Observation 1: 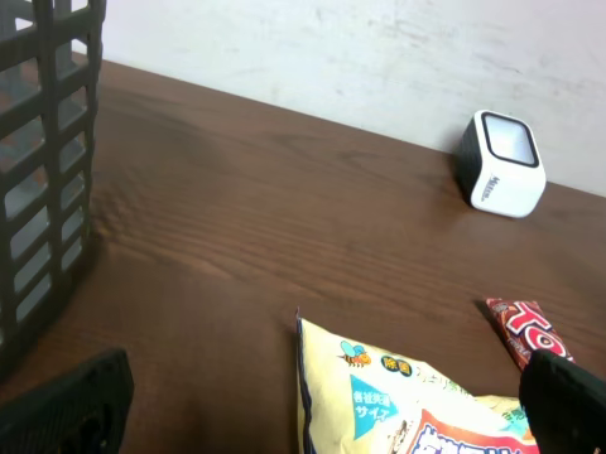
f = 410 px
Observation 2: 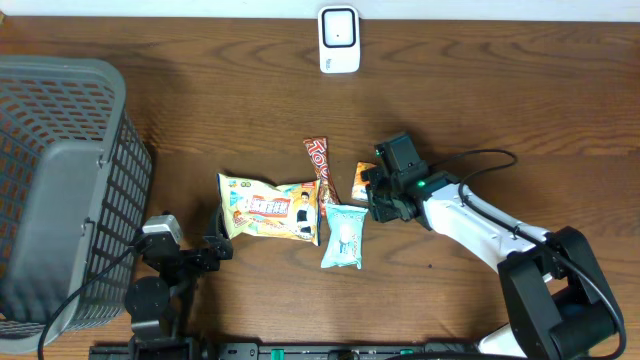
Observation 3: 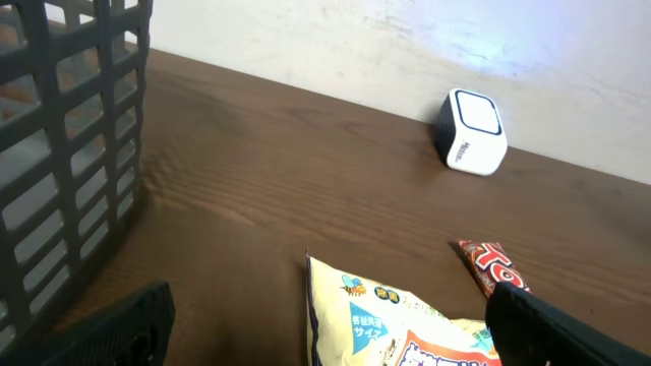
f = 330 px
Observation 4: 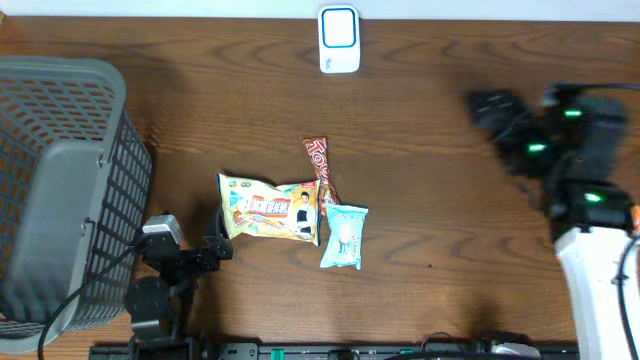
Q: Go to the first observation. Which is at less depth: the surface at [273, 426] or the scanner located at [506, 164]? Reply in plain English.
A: Comparing the surface at [273, 426] with the scanner located at [506, 164], the nearer to the camera is the surface at [273, 426].
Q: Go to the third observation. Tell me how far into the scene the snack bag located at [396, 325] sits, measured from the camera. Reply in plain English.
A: The snack bag located at [396, 325] sits 20.5 centimeters from the camera.
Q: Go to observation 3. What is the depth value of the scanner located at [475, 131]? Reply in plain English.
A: The scanner located at [475, 131] sits 47.4 centimeters from the camera.
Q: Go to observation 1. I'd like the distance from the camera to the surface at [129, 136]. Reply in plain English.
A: From the lens, the surface at [129, 136] is about 42.5 centimeters away.
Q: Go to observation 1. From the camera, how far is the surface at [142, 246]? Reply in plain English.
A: The camera is separated from the surface at [142, 246] by 31.5 centimeters.
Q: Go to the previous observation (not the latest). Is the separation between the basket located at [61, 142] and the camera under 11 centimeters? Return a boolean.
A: False
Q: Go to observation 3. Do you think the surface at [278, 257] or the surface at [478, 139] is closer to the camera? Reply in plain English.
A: Of the two, the surface at [278, 257] and the surface at [478, 139], the one nearest the camera is the surface at [278, 257].
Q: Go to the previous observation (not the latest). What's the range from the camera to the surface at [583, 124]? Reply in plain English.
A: Along the camera's viewing axis, the surface at [583, 124] is 59.9 centimeters out.
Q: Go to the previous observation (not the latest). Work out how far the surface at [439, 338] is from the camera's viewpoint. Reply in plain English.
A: Looking through the camera, the surface at [439, 338] is about 21.3 centimeters away.
